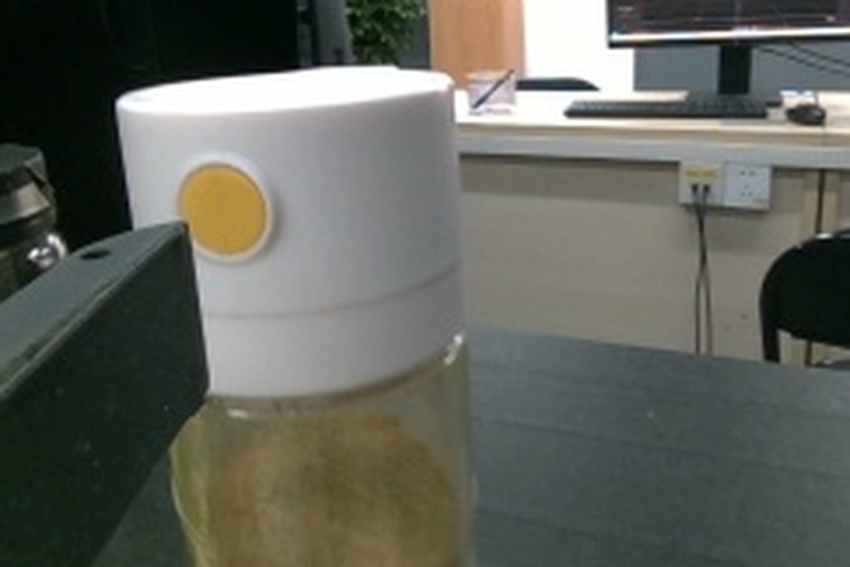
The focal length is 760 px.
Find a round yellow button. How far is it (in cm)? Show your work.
Pixel: (222, 197)
Endpoints: (203, 166), (246, 251)
Size in the image = √((246 − 203)² + (251 − 166)²) = 95 px
Real size ≈ 1.4 cm
Distance from the camera = focal length × real size ÷ size in the image = 760 × 1.4 ÷ 95 = 11.2 cm
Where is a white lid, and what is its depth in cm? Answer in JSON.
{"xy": [295, 159], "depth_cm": 11.3}
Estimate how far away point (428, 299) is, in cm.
13.1
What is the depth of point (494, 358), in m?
0.314
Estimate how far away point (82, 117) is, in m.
1.447
